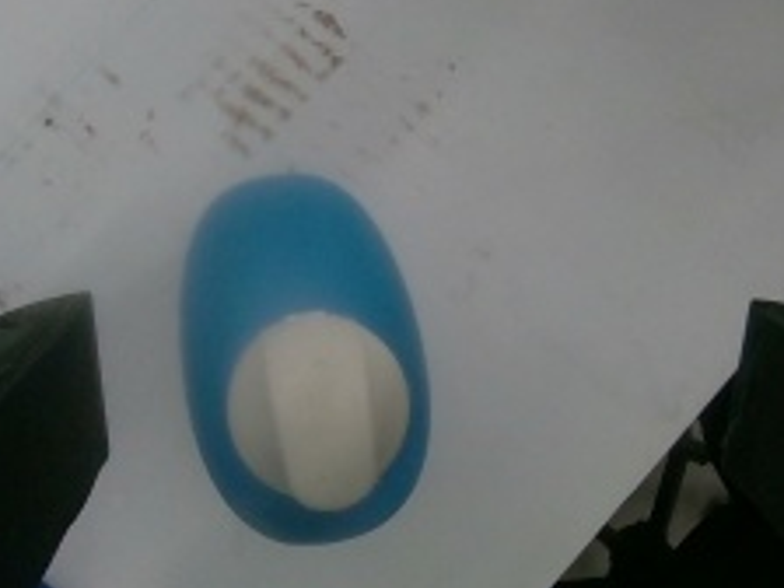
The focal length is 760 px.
What's the depth to the white cap seen at (316, 393) in centimetres? Answer in JSON.

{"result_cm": 12.8}

Teleop here, how wide is the white cap seen at (316, 393) so I can set the jaws in centimetres? Answer in JSON.

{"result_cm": 3.3}

